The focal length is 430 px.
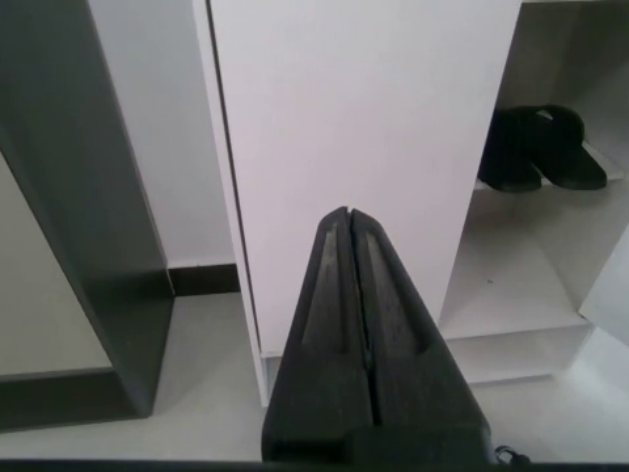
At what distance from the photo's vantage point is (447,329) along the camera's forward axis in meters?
0.603

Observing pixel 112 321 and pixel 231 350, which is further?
pixel 231 350

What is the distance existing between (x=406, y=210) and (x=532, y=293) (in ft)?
1.082

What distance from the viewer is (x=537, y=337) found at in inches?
25.11

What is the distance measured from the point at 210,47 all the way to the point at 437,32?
6.81 inches

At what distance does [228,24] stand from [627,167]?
48.9 cm

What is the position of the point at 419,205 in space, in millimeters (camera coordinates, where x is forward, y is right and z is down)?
(440, 106, -31)

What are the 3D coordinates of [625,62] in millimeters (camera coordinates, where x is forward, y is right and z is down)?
(520, 371, -207)

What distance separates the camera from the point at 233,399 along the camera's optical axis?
67.9cm

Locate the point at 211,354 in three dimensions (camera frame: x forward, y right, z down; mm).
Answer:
(741, -178, 204)

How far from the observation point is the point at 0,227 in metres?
0.401

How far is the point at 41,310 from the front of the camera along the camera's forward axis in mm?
475

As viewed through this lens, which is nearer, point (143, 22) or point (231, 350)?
point (143, 22)

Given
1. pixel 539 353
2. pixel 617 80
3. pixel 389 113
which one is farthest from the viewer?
pixel 539 353

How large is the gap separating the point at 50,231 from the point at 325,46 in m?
0.307

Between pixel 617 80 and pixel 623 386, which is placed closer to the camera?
pixel 617 80

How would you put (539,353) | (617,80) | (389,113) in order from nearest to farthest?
(389,113) < (617,80) < (539,353)

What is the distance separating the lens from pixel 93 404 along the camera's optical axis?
60.6 centimetres

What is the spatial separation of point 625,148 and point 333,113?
392 millimetres

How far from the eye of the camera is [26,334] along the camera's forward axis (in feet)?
1.635

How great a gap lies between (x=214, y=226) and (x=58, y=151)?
34.4 centimetres

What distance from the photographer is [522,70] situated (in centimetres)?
64.0

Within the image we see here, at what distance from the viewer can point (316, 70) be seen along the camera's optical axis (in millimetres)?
341
